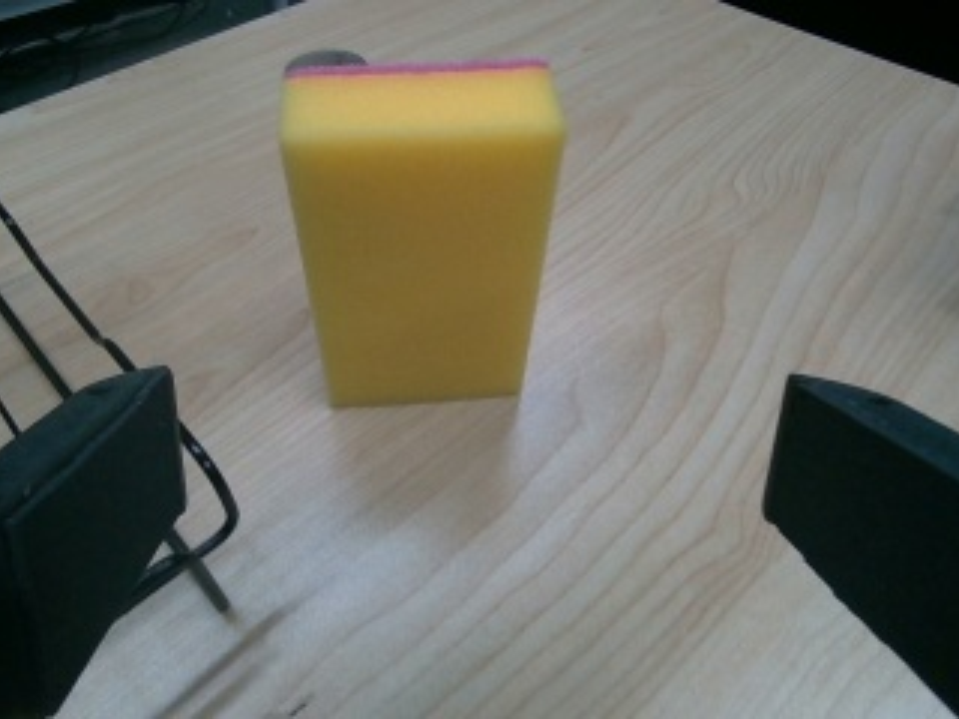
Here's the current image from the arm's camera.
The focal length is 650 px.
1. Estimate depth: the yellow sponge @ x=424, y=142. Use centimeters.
15 cm
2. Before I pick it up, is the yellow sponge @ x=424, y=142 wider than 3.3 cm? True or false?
true
